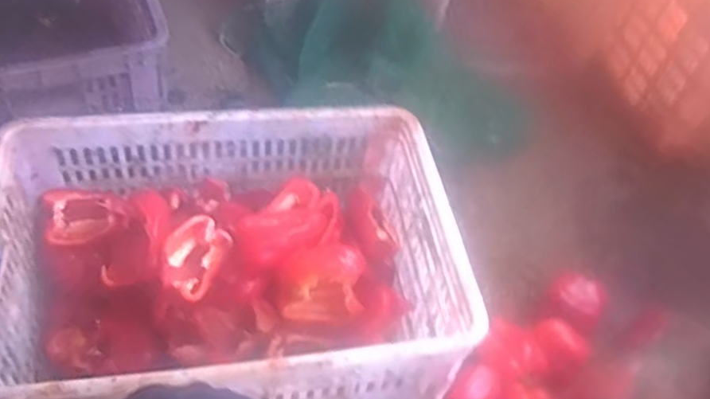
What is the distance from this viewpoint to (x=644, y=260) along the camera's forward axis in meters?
1.211

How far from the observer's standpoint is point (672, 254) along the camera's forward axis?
1266 millimetres

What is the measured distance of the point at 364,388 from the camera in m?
0.685

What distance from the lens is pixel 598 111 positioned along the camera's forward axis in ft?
4.862

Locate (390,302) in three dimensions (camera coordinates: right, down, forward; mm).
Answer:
(43, 126, 787)

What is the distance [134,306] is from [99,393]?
27.3 centimetres

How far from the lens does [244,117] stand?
2.651 ft

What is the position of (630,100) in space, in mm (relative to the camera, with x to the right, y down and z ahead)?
(598, -215, 1432)

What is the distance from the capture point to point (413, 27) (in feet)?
4.048

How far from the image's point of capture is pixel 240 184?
0.900 meters

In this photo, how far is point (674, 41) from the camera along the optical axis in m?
1.334

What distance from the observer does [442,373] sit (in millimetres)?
694

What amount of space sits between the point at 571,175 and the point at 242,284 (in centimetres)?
84.0

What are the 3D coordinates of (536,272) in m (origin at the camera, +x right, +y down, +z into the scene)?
(0.307, 0.125, 1.105)

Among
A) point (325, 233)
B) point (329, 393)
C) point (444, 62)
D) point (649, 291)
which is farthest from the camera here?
point (444, 62)

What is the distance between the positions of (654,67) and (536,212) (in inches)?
17.50

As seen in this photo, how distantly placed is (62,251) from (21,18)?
72.5 centimetres

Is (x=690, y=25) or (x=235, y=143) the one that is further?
(x=690, y=25)

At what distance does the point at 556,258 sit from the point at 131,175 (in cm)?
73.3

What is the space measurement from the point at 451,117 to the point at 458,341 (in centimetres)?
60.0

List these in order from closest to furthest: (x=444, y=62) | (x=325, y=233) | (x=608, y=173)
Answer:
1. (x=325, y=233)
2. (x=444, y=62)
3. (x=608, y=173)

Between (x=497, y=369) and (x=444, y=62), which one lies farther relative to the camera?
(x=444, y=62)

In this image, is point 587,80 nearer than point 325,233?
No
